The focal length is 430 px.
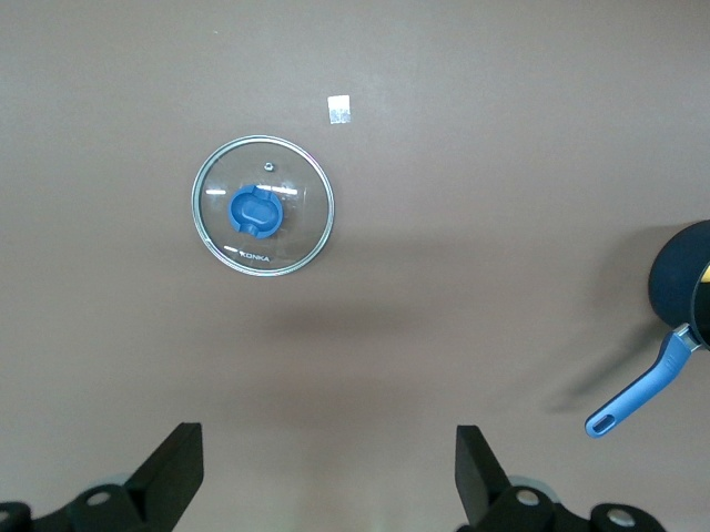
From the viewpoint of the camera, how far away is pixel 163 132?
0.505 m

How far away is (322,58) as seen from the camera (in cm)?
49.1

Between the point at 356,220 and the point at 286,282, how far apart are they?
4.76 inches

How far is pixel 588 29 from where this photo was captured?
49.3 cm

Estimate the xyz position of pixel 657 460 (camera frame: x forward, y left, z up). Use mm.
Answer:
(648, -454, -289)

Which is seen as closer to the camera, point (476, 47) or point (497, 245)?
point (476, 47)

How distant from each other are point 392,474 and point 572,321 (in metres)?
0.342

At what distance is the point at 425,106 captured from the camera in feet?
1.668

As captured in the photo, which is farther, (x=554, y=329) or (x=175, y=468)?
(x=554, y=329)

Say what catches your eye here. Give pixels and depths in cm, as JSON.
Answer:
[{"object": "lid", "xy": [257, 212], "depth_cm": 48.0}]

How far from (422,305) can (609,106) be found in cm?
33.3

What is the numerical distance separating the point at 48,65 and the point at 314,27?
0.305 m

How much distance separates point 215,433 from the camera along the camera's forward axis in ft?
2.005

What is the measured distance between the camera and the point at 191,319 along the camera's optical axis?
56.6 cm

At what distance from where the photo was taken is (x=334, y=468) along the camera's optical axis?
0.632 metres

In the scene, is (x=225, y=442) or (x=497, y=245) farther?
(x=225, y=442)

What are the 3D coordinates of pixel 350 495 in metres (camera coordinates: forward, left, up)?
(0.646, 0.013, -0.340)

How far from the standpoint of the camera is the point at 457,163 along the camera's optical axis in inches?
20.71
